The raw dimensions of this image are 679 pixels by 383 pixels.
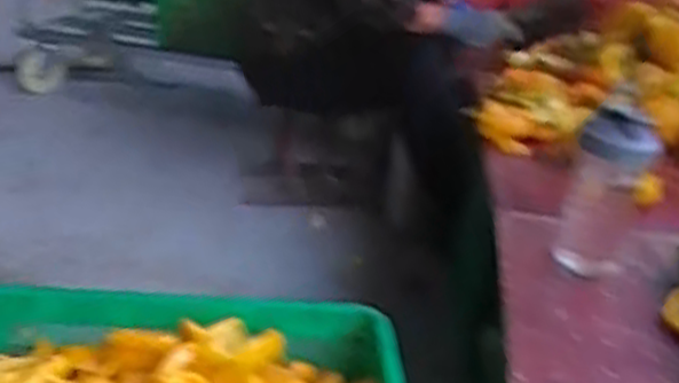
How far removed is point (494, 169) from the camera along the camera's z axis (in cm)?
165.9

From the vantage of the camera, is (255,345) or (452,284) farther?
(452,284)

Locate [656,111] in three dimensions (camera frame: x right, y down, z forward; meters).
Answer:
(0.657, -0.165, 1.868)

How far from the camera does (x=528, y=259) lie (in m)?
1.161

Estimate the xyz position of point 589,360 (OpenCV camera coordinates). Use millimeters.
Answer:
(258, 174, 930)

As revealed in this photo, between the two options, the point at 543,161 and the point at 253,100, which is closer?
the point at 543,161

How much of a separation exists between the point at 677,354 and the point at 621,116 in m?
0.287

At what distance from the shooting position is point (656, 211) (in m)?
1.400

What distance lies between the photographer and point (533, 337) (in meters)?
0.938

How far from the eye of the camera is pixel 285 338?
111.5 centimetres

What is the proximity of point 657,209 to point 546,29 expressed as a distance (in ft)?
3.227

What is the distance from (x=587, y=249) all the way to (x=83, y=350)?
2.117 feet

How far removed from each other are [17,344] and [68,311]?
0.228 feet

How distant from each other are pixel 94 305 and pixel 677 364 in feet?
2.258

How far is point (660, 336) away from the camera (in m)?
1.024

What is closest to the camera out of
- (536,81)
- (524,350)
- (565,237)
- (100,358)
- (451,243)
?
(524,350)

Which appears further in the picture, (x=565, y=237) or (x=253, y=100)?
(x=253, y=100)

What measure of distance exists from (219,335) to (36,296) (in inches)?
9.12

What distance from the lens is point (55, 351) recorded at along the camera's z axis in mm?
1056

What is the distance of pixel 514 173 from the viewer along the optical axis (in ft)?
5.524

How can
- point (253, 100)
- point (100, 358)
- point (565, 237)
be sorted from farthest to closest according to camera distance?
point (253, 100) → point (565, 237) → point (100, 358)

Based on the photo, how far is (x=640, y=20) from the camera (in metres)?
2.047

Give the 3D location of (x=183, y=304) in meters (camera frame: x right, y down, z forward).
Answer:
(-0.198, 0.143, 1.132)
